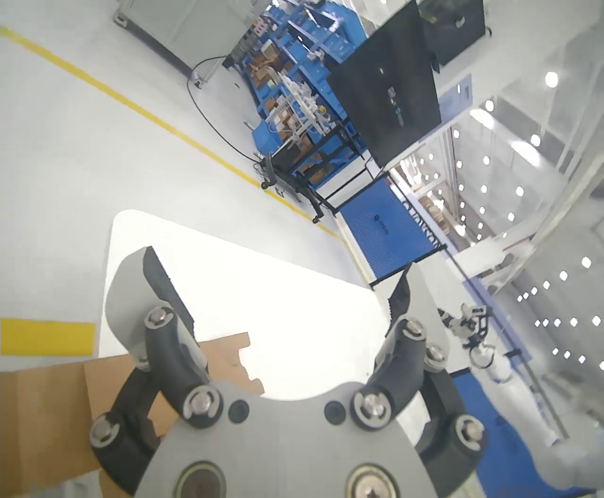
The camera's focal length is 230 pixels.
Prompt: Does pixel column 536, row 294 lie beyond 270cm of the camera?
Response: Yes.

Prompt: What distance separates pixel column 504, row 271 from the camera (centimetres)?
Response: 445.9cm.

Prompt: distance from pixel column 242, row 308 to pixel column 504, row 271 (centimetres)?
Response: 616.0cm.

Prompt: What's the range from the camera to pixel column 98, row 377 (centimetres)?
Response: 16.9cm.

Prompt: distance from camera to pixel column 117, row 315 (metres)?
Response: 0.083m.

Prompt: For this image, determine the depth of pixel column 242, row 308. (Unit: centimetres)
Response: 32.6cm.

